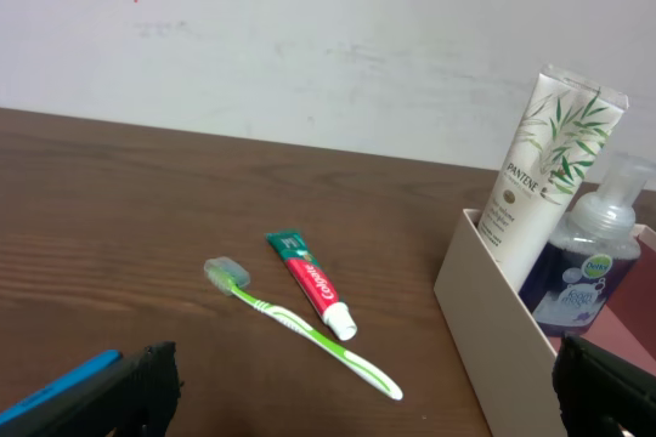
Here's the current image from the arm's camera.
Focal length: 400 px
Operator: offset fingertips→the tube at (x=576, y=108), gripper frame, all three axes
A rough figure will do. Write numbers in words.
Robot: right: one hundred thirty-three millimetres, up: twenty-eight millimetres, forward: one hundred seventy-three millimetres
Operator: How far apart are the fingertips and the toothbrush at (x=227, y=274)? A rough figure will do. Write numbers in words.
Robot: two hundred fifty-five millimetres
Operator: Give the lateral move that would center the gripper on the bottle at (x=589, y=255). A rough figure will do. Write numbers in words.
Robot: right: one hundred seventy-six millimetres
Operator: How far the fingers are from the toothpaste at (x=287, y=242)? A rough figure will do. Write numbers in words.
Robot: two hundred ninety millimetres
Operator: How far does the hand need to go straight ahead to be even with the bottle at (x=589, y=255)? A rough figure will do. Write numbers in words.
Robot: one hundred eighty-six millimetres
